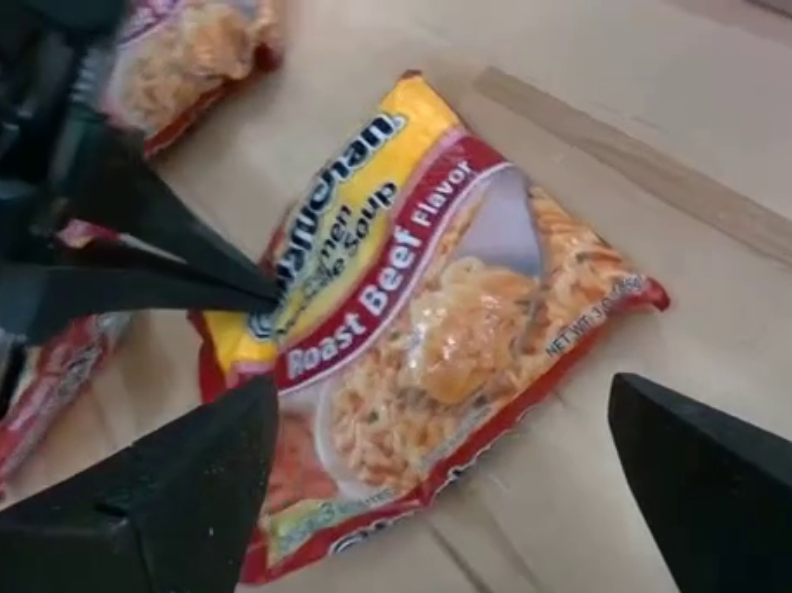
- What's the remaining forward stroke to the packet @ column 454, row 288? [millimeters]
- Around 51 millimetres forward.
